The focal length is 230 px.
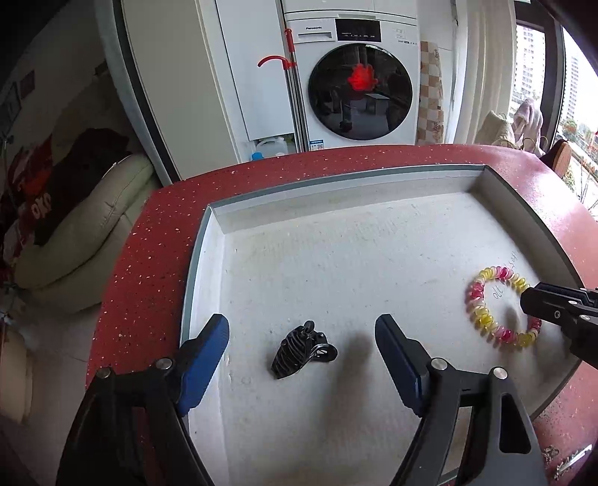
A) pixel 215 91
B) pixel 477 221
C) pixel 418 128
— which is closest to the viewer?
pixel 477 221

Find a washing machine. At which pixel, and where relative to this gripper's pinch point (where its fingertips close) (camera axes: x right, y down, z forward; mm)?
(358, 82), offset (252, -800, 655)

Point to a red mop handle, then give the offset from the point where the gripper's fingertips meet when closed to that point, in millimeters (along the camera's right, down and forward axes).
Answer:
[289, 64], offset (-43, -678, 449)

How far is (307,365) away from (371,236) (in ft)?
0.359

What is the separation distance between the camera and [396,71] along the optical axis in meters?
0.730

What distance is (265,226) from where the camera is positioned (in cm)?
20.1

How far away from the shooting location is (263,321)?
145mm

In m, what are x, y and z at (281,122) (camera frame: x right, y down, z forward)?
(-0.097, -0.632, 0.958)

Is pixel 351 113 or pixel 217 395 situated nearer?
pixel 217 395

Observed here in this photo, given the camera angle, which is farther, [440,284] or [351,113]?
[351,113]

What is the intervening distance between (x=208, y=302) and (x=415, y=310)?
13.6cm

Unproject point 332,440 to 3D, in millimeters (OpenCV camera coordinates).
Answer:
(16, 98, 93)

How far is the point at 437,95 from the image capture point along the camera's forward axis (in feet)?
2.730

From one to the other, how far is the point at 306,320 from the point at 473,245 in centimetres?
15.3

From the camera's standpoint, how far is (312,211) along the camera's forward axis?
0.200 meters

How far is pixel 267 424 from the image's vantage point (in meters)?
0.102

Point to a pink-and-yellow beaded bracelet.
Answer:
(481, 310)

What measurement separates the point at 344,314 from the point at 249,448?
0.102 m

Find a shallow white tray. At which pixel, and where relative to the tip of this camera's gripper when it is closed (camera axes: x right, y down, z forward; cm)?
(284, 209), offset (-1.5, -7.4, 6.4)

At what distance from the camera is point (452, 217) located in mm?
180

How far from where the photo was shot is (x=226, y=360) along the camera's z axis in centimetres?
13.0

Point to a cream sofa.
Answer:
(82, 239)
